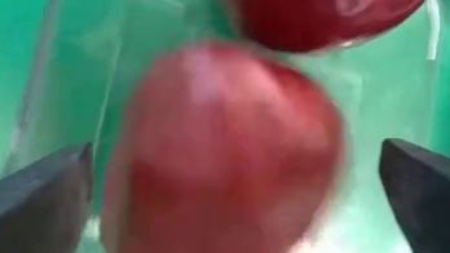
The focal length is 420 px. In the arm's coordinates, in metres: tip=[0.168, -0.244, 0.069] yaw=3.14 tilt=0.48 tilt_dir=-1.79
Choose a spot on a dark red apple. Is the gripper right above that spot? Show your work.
Dark red apple: pixel (226, 160)
Where the gripper would land: (246, 155)
Gap right in the image ≈ -0.006 m
Gap up in the image ≈ -0.001 m
Image right, in the arm's axes = (cos(yaw), sin(yaw)) = (cos(3.14), sin(3.14)) = (-1.000, 0.002)
Image up, in the arm's axes = (-sin(yaw), cos(yaw)) = (-0.002, -1.000)
Move = gap right * image right + gap up * image up = -0.006 * (-1.000, 0.002) + (-0.001) * (-0.002, -1.000) = (0.006, 0.001) m
New position = tip + move = (0.168, -0.244) + (0.006, 0.001) = (0.174, -0.243) m
Length of the move = sqrt(0.006^2 + 0.001^2) = 0.006 m
Lined up (within 0.02 m)? 0.006 < 0.02, so yes
